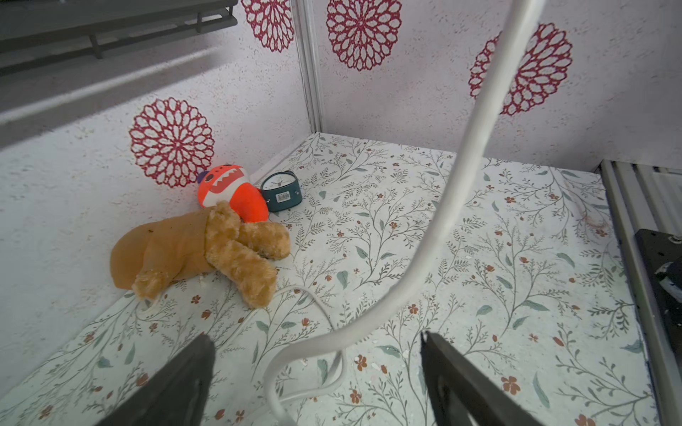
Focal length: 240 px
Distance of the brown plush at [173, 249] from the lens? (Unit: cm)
About 37.7 centimeters.

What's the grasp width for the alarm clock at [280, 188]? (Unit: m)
About 0.084 meters.

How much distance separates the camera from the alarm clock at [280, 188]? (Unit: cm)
About 52.0 centimeters.

